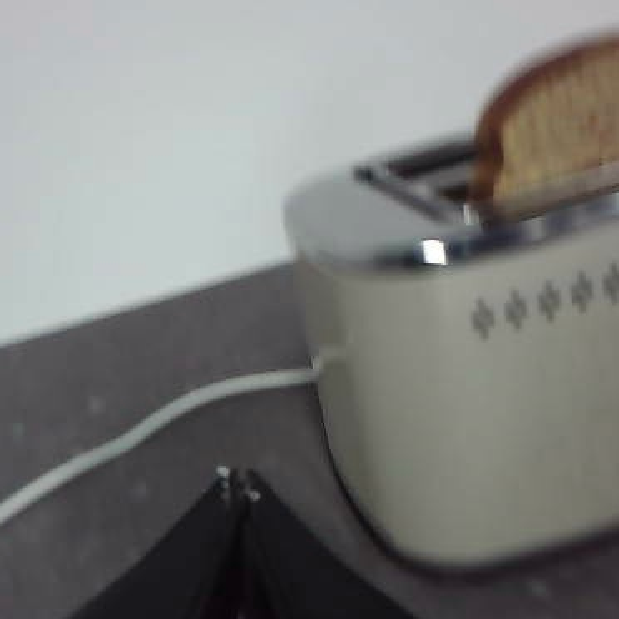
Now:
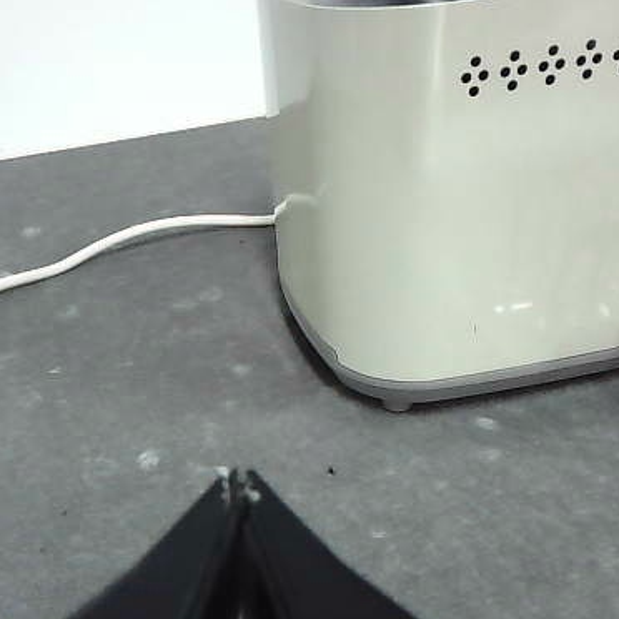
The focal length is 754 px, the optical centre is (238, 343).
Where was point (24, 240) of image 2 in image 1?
[91, 414]
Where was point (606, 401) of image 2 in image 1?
out of view
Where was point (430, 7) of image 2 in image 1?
[436, 269]
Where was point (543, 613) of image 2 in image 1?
out of view
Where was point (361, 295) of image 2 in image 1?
[409, 489]
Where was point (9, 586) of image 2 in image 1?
out of view
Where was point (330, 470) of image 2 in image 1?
out of view
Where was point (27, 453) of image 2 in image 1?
out of view
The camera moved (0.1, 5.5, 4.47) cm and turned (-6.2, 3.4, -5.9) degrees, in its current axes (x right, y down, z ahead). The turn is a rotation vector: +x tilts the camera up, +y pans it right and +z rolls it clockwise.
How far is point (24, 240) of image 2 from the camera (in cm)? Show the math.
In image 1: (91, 414)
Lens distortion: small
With the camera's turn undone = (91, 414) rotated by (6.2, -3.4, 5.9) degrees = (42, 315)
Shift in y = 315 - 240 = 75 px
Pixels from centre = 315 - 343 = -28 px
Depth = (focal length × move down - pixels from centre × move ahead) / shift = (754 × 5.5 - (-28) × 4.47) / 75 = (4147 - (-125.16)) / 75 = 4272.16 / 75 = 57.0 cm
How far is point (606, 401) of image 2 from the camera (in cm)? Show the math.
In image 1: out of view, so can't triangulate
Estimated depth ≈ 33.0 cm
